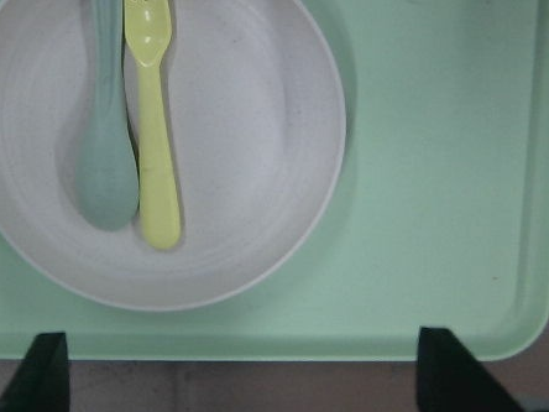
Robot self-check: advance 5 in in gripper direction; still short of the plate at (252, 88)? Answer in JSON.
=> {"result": true}
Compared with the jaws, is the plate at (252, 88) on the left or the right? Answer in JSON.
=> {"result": "right"}
